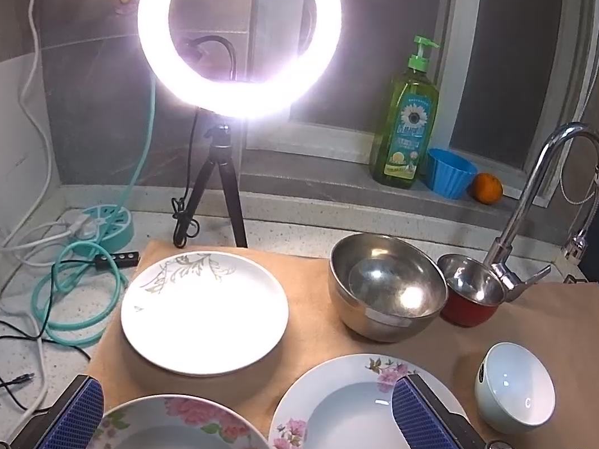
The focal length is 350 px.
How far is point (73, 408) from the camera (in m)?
0.084
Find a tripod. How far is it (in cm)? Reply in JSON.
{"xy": [221, 149], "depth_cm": 43.4}
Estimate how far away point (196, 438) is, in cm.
26.8
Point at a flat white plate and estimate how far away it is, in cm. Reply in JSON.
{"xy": [205, 314], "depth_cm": 39.3}
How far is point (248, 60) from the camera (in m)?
0.443
